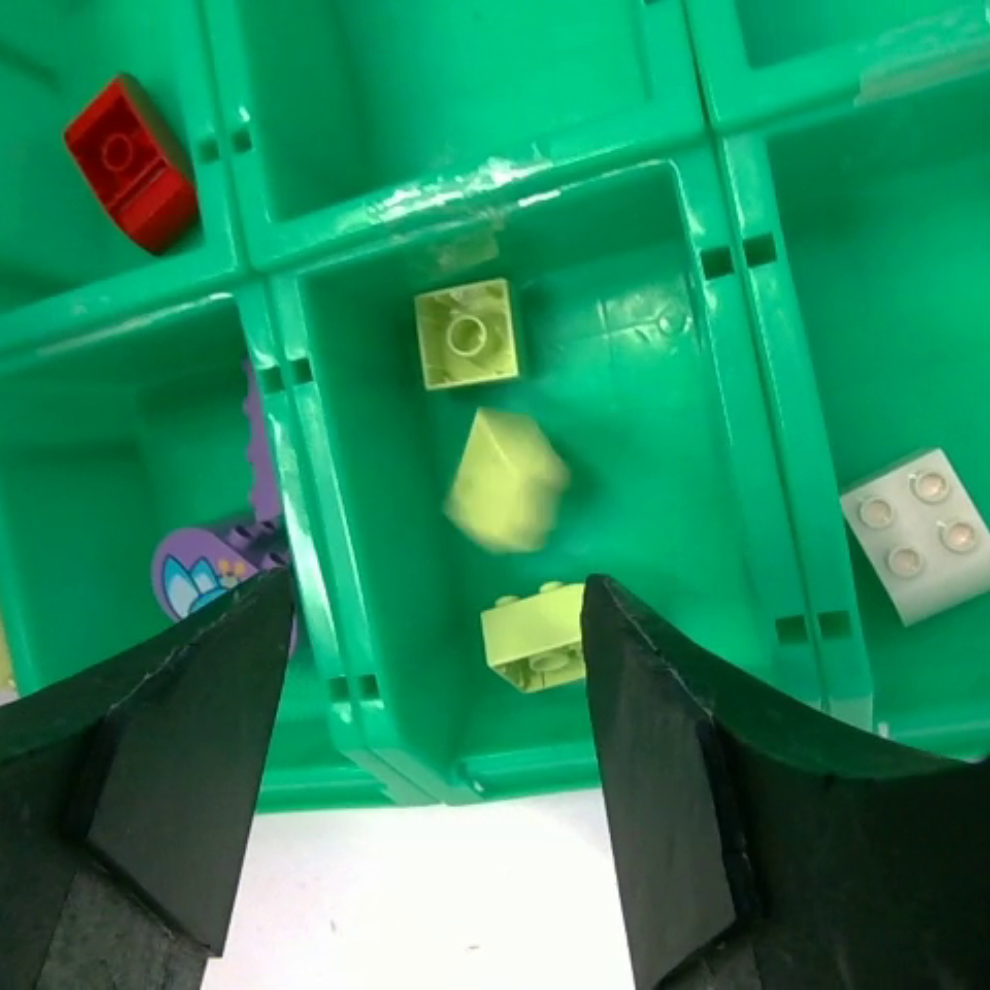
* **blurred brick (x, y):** (508, 479)
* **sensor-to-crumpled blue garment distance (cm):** no crumpled blue garment in this image
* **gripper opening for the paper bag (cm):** not in view
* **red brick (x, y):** (130, 159)
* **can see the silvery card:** NO
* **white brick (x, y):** (916, 533)
